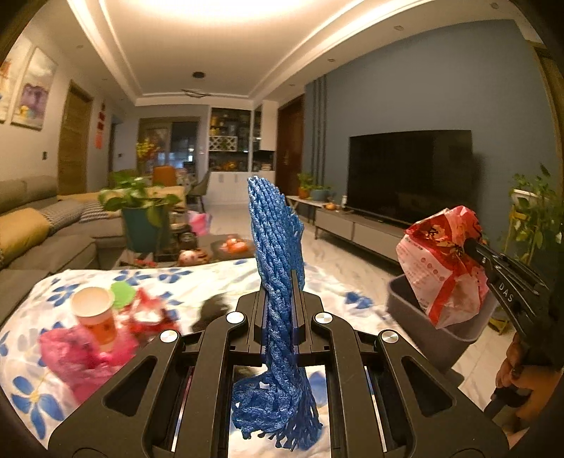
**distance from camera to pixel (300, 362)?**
6.9 centimetres.

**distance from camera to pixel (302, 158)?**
353.6 centimetres.

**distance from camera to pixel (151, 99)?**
358.6 centimetres.

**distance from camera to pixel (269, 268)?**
10.8 centimetres.

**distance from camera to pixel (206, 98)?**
417.8 centimetres.

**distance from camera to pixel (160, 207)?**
57.2 centimetres.

